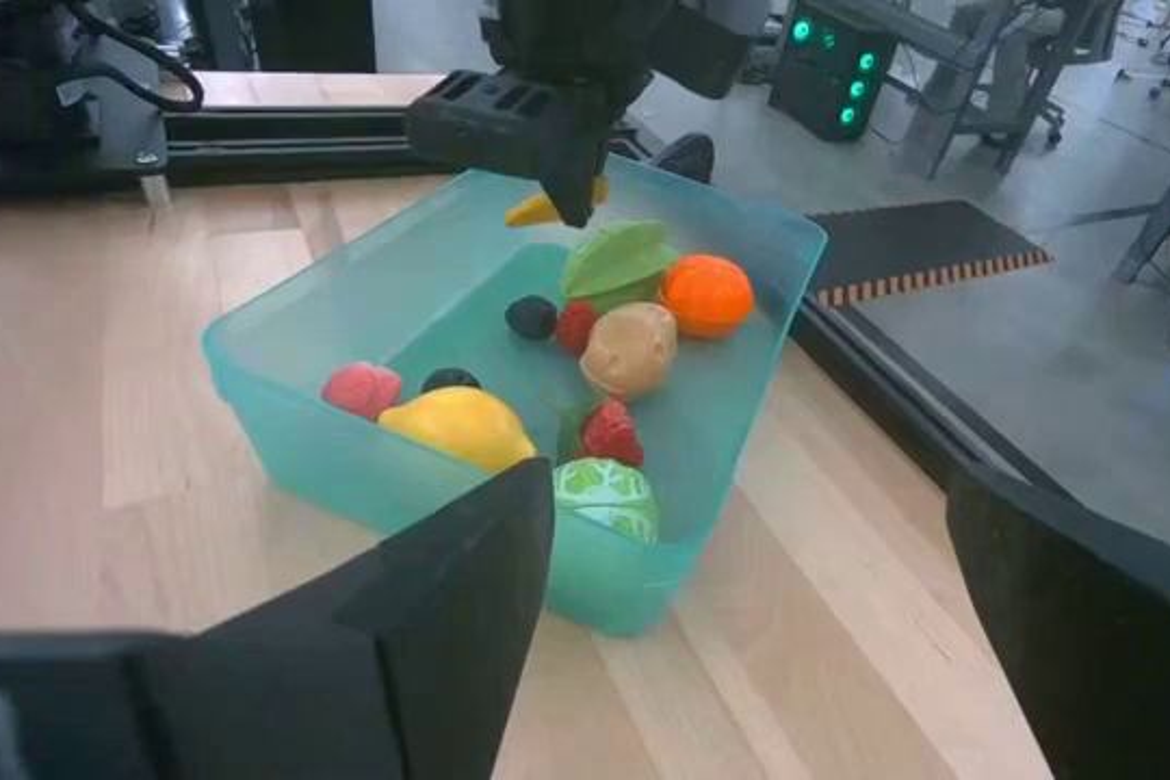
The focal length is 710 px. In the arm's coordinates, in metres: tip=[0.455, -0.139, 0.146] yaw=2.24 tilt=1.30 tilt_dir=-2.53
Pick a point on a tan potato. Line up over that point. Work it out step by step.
Tan potato: at (631, 343)
Where the gripper would land: below the image
Error right in the image ~ -0.011 m
Error up in the image ~ 0.208 m
Image right, in the arm's axes = (cos(yaw), sin(yaw)) = (cos(2.24), sin(2.24)) = (-0.620, 0.784)
Image up, in the arm's axes = (-sin(yaw), cos(yaw)) = (-0.784, -0.620)
Move = error right * image right + error up * image up = -0.011 * (-0.620, 0.784) + 0.208 * (-0.784, -0.620) = (-0.156, -0.138) m
Goal = tip + move = (0.455, -0.139) + (-0.156, -0.138) = (0.299, -0.277) m
Distance to move = sqrt((-0.156)**2 + (-0.138)**2) = 0.208 m
Already lined up (within 0.02 m)? 0.208 >= 0.02, so no
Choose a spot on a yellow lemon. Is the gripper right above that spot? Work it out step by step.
Yellow lemon: at (453, 419)
Where the gripper would land: below the image
Error right in the image ~ -0.078 m
Error up in the image ~ 0.135 m
Image right, in the arm's axes = (cos(yaw), sin(yaw)) = (cos(2.24), sin(2.24)) = (-0.620, 0.784)
Image up, in the arm's axes = (-sin(yaw), cos(yaw)) = (-0.784, -0.620)
Move = error right * image right + error up * image up = -0.078 * (-0.620, 0.784) + 0.135 * (-0.784, -0.620) = (-0.057, -0.145) m
Goal = tip + move = (0.455, -0.139) + (-0.057, -0.145) = (0.398, -0.284) m
Distance to move = sqrt((-0.057)**2 + (-0.145)**2) = 0.156 m
Lined up (within 0.02 m)? 0.156 >= 0.02, so no
